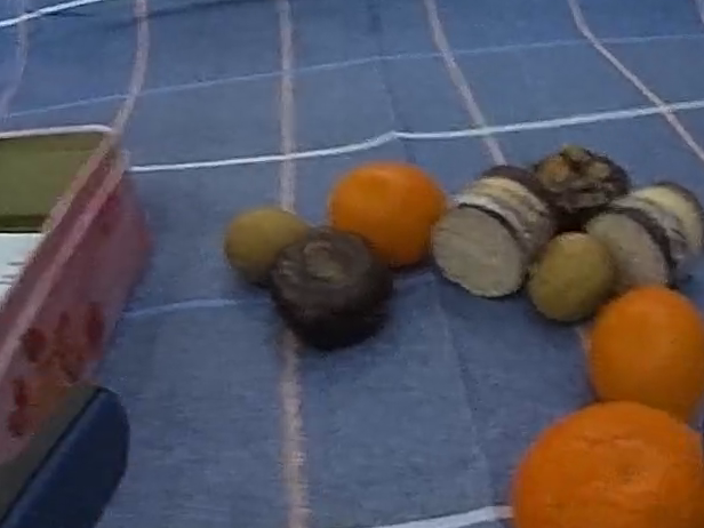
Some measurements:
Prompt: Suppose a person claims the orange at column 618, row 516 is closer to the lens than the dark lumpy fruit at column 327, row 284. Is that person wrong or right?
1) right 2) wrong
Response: 1

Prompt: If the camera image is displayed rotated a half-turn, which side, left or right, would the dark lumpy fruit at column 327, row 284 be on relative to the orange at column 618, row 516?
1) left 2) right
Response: 2

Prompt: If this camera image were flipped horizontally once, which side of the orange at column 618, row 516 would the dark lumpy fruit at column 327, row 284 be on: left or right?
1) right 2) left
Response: 1

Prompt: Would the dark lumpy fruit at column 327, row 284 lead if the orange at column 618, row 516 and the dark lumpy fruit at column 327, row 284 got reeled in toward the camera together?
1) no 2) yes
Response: 1

